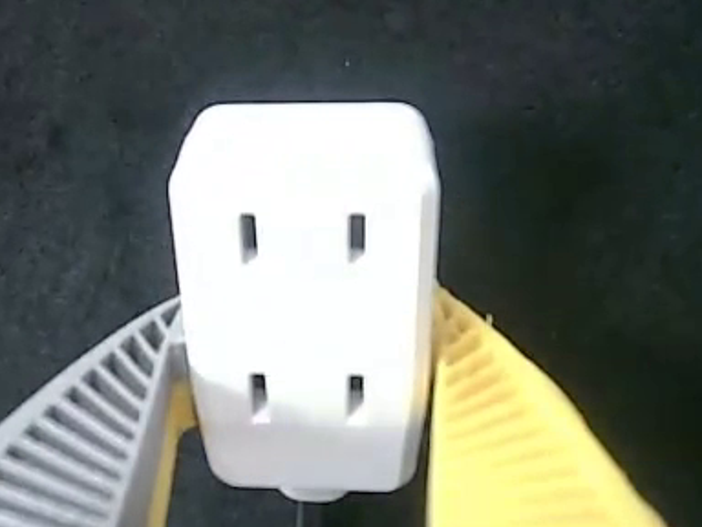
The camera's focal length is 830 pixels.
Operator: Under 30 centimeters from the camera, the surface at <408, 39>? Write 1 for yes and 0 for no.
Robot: 1
